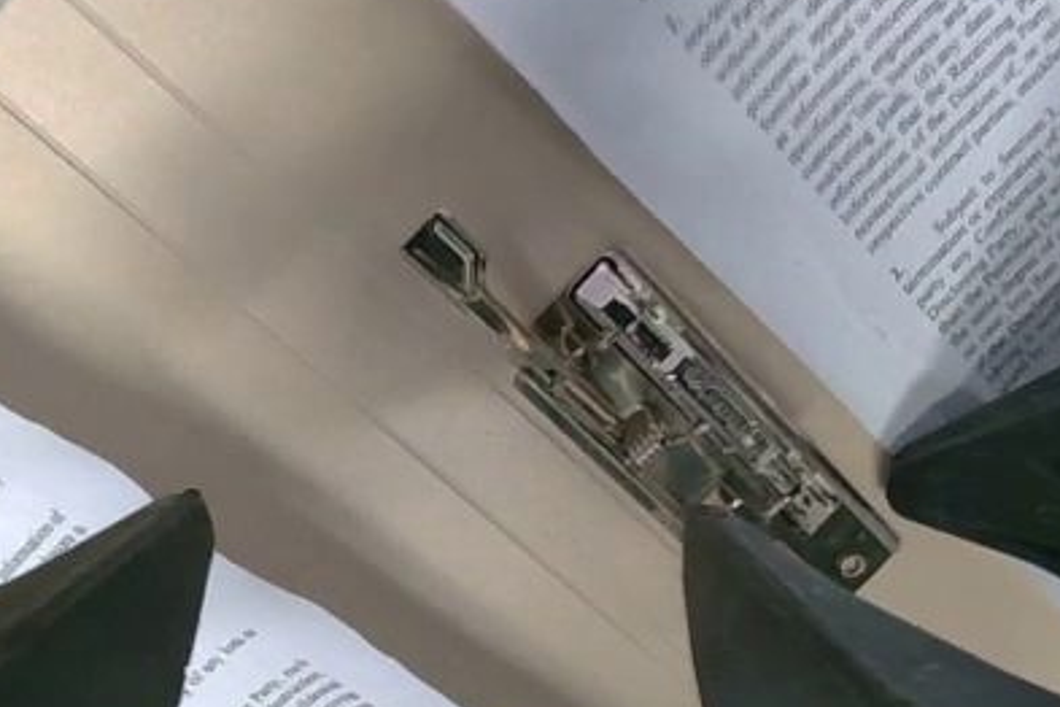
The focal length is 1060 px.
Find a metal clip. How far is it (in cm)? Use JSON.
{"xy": [621, 371], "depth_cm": 20.9}
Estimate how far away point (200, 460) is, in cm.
20.2
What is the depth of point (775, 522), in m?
0.23
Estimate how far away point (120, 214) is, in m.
0.18
